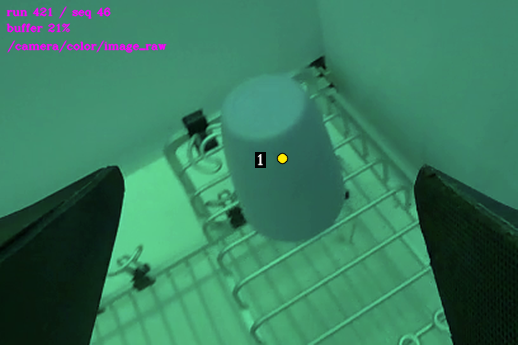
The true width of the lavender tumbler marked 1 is 6.6 cm.
